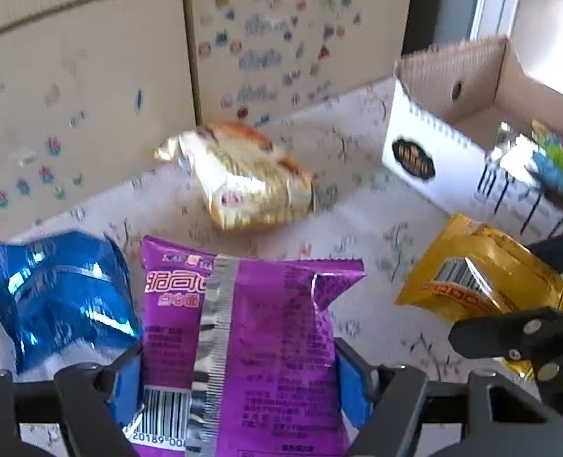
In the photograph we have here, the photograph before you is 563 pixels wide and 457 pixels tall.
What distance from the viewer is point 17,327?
0.167 metres

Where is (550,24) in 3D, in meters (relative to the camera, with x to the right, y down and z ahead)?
(0.354, -0.264, 0.409)

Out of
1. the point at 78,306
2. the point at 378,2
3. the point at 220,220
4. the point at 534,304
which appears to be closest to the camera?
the point at 534,304

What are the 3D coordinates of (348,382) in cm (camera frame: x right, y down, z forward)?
(2.0, 4.5, 11.5)

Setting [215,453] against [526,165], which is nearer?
[215,453]

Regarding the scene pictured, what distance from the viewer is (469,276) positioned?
0.165 meters

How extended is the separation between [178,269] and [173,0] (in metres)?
0.203

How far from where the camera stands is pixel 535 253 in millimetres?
176

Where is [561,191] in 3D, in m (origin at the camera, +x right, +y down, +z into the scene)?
(0.188, -0.027, 0.234)

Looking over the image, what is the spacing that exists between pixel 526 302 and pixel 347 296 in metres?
0.108

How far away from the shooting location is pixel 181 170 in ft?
1.067

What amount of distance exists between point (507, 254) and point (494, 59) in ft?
0.907

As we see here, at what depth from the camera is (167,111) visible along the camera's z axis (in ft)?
0.980

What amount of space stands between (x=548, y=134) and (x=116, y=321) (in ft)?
1.308

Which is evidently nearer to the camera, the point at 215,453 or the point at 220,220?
the point at 215,453

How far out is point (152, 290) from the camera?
133 mm

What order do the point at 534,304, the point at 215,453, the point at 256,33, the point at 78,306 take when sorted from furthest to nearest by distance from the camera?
the point at 256,33 > the point at 78,306 > the point at 534,304 > the point at 215,453

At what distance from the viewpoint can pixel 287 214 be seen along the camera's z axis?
26.0cm

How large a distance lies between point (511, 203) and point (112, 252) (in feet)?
0.802

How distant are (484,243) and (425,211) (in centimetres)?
11.8

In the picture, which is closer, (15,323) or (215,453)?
(215,453)

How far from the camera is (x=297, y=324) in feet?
0.420

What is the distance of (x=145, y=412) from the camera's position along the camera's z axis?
0.111 metres
